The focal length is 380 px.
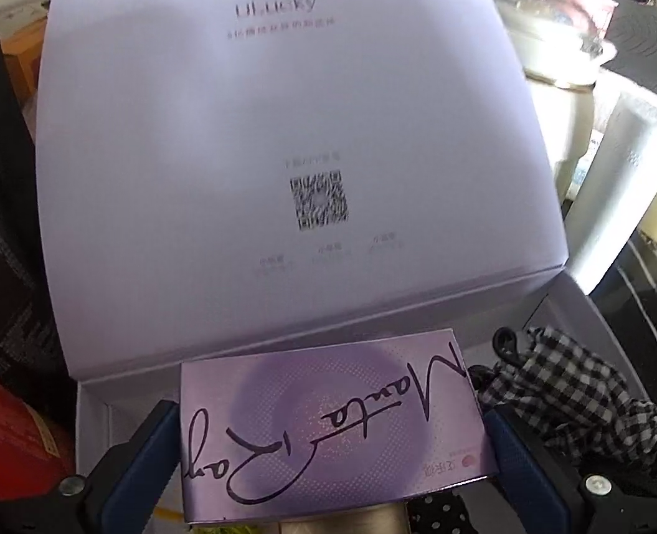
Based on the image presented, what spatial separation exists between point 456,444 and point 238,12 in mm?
178

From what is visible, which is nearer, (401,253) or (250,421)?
(250,421)

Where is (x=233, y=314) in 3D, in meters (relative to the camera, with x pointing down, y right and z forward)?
(0.017, -0.034, 0.132)

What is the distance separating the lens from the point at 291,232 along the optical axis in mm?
135

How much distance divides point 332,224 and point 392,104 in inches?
2.15

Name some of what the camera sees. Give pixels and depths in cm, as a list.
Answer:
- open white gift box (97, 436): 12.0 cm

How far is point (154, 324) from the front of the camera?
0.128 metres

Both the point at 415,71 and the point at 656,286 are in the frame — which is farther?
the point at 656,286

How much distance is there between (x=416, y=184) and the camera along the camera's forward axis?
142 mm

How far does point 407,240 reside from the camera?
0.465 feet

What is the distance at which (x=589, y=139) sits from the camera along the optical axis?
7.00 inches

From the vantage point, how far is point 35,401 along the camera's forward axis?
0.140 m

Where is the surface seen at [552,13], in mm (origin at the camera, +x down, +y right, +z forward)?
(-140, 119, 146)

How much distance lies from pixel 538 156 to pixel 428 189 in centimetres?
6.2

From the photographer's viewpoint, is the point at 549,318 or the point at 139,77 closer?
the point at 139,77

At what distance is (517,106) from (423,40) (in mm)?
52

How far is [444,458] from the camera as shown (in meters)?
0.092

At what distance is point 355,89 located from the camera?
0.139 m
